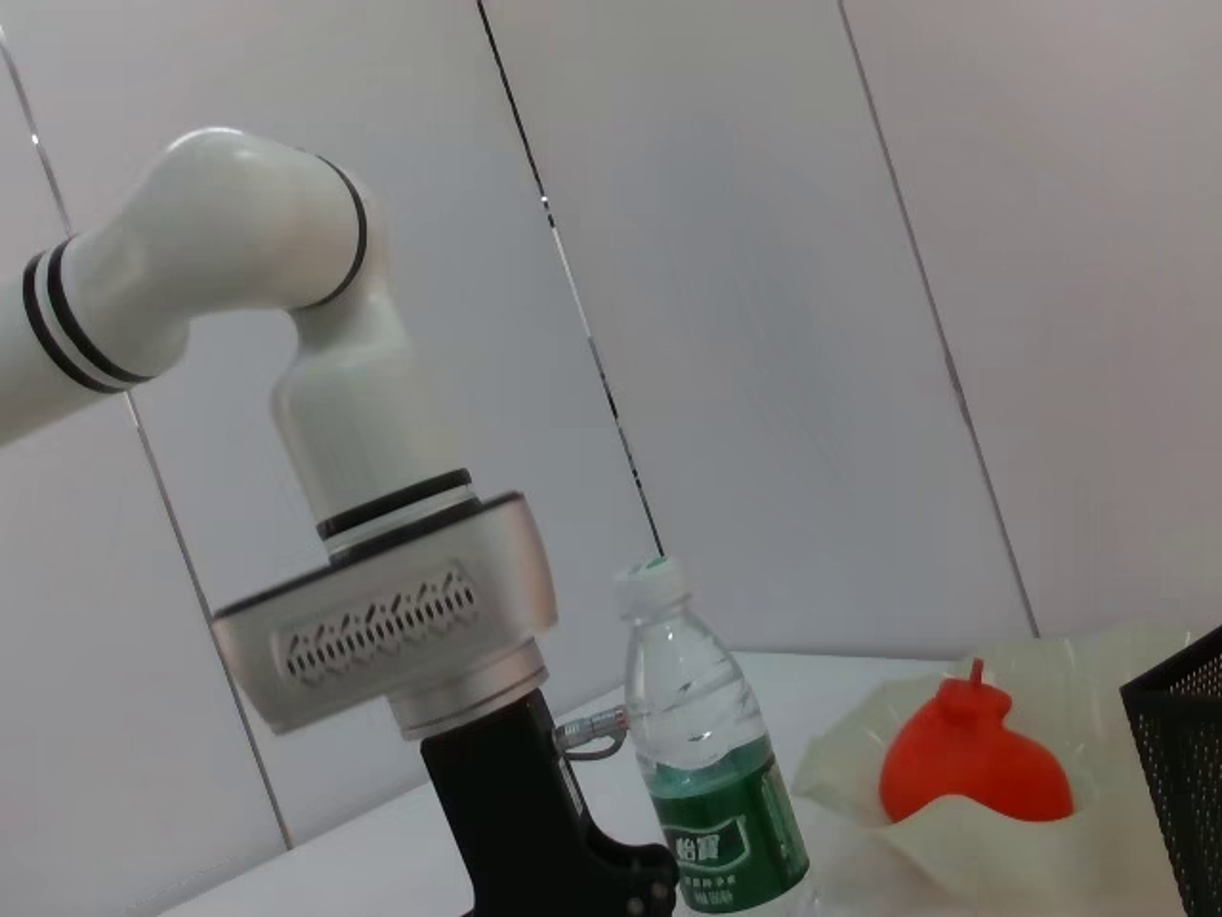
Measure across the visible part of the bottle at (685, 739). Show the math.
Physical size ≈ 5.8 cm
Edges: (637, 756), (760, 715)
Size in the image = √((760 − 637)² + (756 − 715)²) = 130 px
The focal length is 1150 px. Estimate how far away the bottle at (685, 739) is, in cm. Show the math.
Depth = focal length × physical size / size in the image = 1150 × 5.8 / 130 = 51.3 cm
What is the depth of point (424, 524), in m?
0.395
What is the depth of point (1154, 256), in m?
0.626
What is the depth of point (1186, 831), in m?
0.376
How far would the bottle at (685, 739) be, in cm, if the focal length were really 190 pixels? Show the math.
Depth = focal length × physical size / size in the image = 190 × 5.8 / 130 = 8.5 cm
